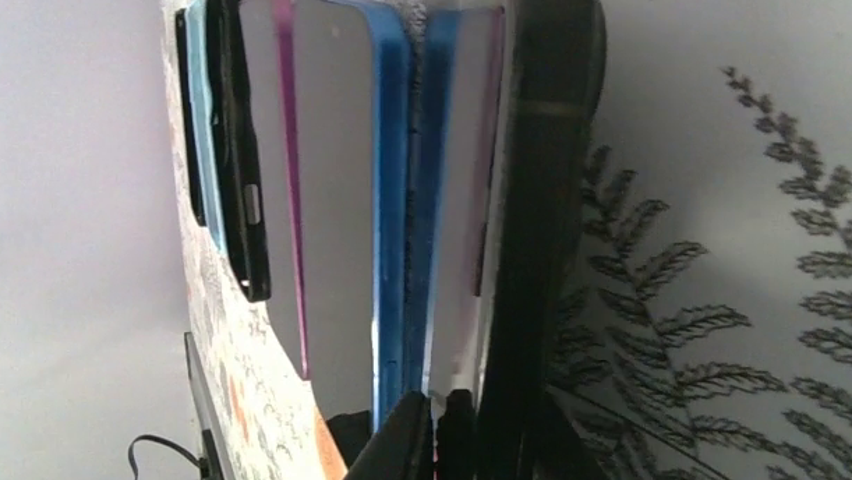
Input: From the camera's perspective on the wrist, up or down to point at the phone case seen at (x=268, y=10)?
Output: Up.
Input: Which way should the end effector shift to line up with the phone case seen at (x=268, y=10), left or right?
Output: Left.
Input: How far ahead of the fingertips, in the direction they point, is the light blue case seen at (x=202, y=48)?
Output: About 25.9 cm.
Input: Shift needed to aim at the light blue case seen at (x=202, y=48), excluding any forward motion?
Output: Left: 15.5 cm, then up: 1.4 cm.
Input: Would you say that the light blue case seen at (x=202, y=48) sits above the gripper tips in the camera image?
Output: Yes.
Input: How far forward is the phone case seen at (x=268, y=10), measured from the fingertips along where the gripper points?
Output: About 13.9 cm.
